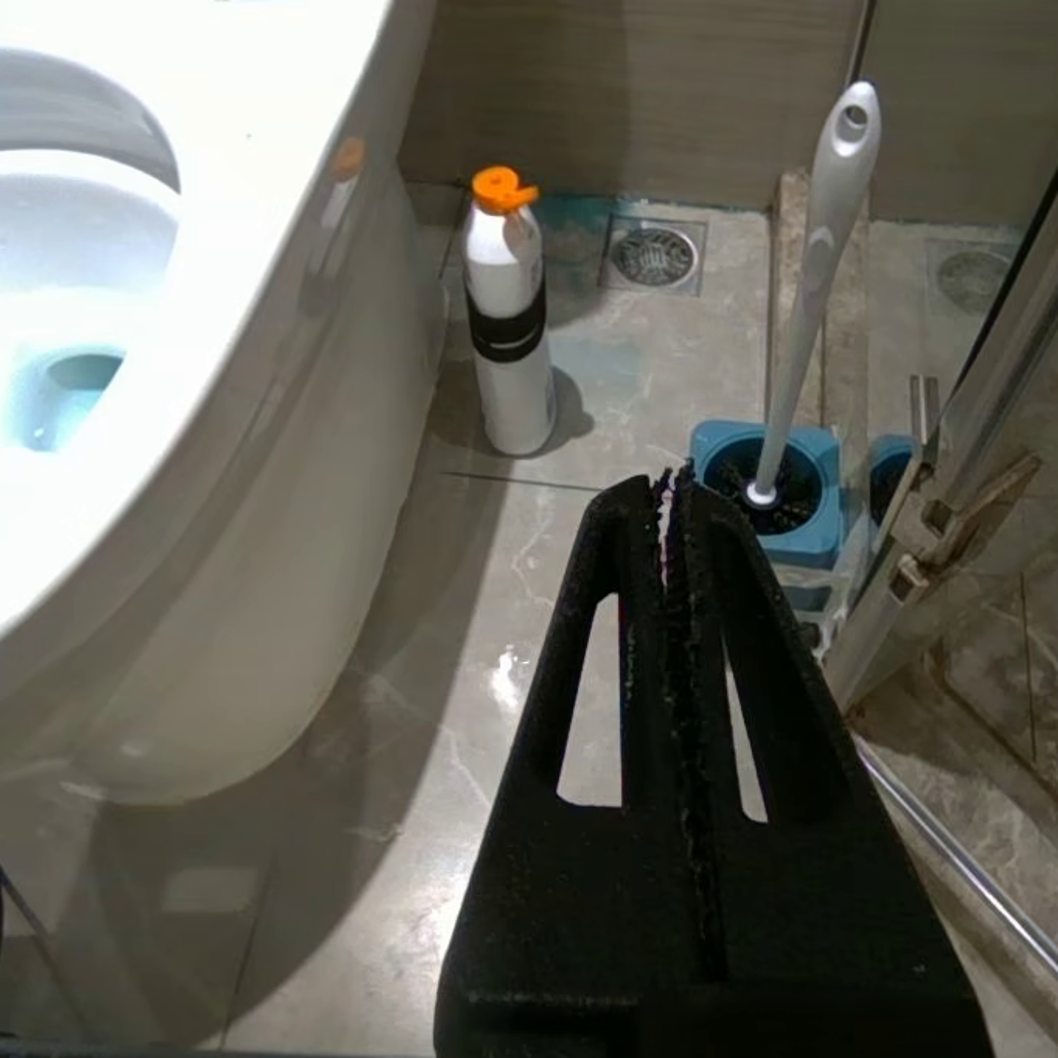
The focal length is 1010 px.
Between the brush handle located at [849, 142] and the white bottle located at [504, 235], the nearer to the camera turns out to be the brush handle.
The physical width of the white bottle located at [504, 235] comes out to 0.057 m.
